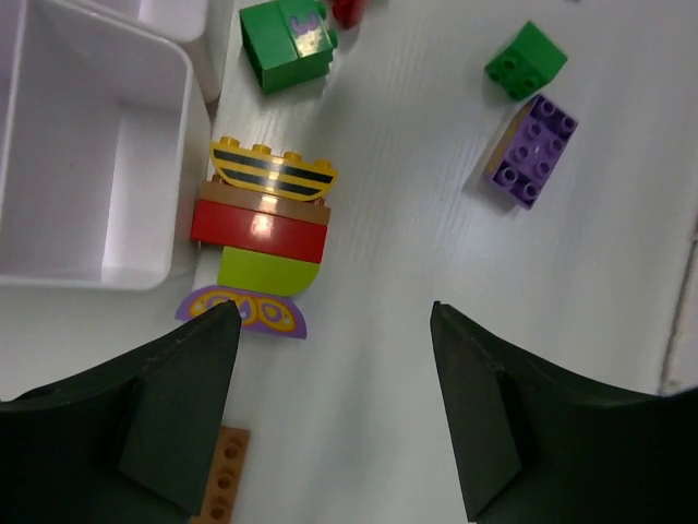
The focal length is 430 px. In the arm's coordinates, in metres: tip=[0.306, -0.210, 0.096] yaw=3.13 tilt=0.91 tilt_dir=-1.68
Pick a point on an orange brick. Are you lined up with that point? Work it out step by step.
Orange brick: at (225, 480)
Where the gripper would land if it went straight down: (320, 300)
Error right in the picture ~ -0.051 m
Error up in the picture ~ -0.095 m
Picture right, in the arm's axes = (cos(yaw), sin(yaw)) = (cos(3.13), sin(3.13)) = (-1.000, 0.012)
Picture up, in the arm's axes = (-sin(yaw), cos(yaw)) = (-0.012, -1.000)
Move = error right * picture right + error up * picture up = -0.051 * (-1.000, 0.012) + (-0.095) * (-0.012, -1.000) = (0.052, 0.094) m
Target = tip + move = (0.306, -0.210) + (0.052, 0.094) = (0.358, -0.116) m
Length of the move = sqrt(0.052**2 + 0.094**2) = 0.107 m
Lined up (within 0.02 m)? 0.107 >= 0.02, so no
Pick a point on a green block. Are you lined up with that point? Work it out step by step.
Green block: at (287, 43)
Where the gripper would land if it went straight down: (320, 300)
Error right in the picture ~ -0.017 m
Error up in the picture ~ 0.129 m
Picture right, in the arm's axes = (cos(yaw), sin(yaw)) = (cos(3.13), sin(3.13)) = (-1.000, 0.012)
Picture up, in the arm's axes = (-sin(yaw), cos(yaw)) = (-0.012, -1.000)
Move = error right * picture right + error up * picture up = -0.017 * (-1.000, 0.012) + 0.129 * (-0.012, -1.000) = (0.015, -0.129) m
Target = tip + move = (0.306, -0.210) + (0.015, -0.129) = (0.321, -0.339) m
Length of the move = sqrt(0.015**2 + (-0.129)**2) = 0.130 m
Lined up (within 0.02 m)? 0.130 >= 0.02, so no
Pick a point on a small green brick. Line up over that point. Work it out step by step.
Small green brick: at (526, 61)
Where the gripper would land if it went straight down: (320, 300)
Error right in the picture ~ 0.114 m
Error up in the picture ~ 0.133 m
Picture right, in the arm's axes = (cos(yaw), sin(yaw)) = (cos(3.13), sin(3.13)) = (-1.000, 0.012)
Picture up, in the arm's axes = (-sin(yaw), cos(yaw)) = (-0.012, -1.000)
Move = error right * picture right + error up * picture up = 0.114 * (-1.000, 0.012) + 0.133 * (-0.012, -1.000) = (-0.116, -0.132) m
Target = tip + move = (0.306, -0.210) + (-0.116, -0.132) = (0.190, -0.342) m
Length of the move = sqrt((-0.116)**2 + (-0.132)**2) = 0.176 m
Lined up before the move (within 0.02 m)? 0.176 >= 0.02, so no
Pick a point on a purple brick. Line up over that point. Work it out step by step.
Purple brick: at (531, 150)
Where the gripper would land if it went straight down: (320, 300)
Error right in the picture ~ 0.123 m
Error up in the picture ~ 0.087 m
Picture right, in the arm's axes = (cos(yaw), sin(yaw)) = (cos(3.13), sin(3.13)) = (-1.000, 0.012)
Picture up, in the arm's axes = (-sin(yaw), cos(yaw)) = (-0.012, -1.000)
Move = error right * picture right + error up * picture up = 0.123 * (-1.000, 0.012) + 0.087 * (-0.012, -1.000) = (-0.124, -0.086) m
Target = tip + move = (0.306, -0.210) + (-0.124, -0.086) = (0.182, -0.296) m
Length of the move = sqrt((-0.124)**2 + (-0.086)**2) = 0.151 m
Lined up before the move (within 0.02 m)? 0.151 >= 0.02, so no
